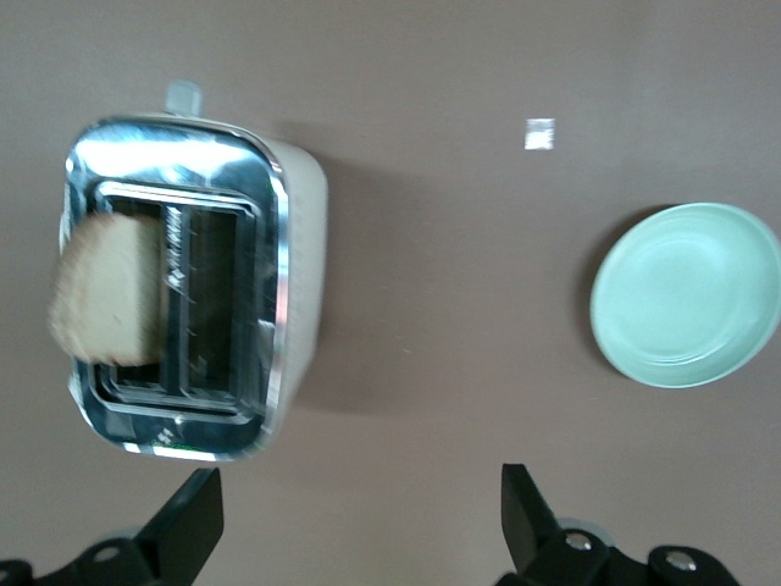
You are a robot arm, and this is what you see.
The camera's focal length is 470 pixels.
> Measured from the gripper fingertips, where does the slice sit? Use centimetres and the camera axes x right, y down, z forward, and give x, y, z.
(-17.3, -5.4, 13.3)
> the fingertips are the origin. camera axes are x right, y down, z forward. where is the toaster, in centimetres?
(-9.2, -12.7, 14.4)
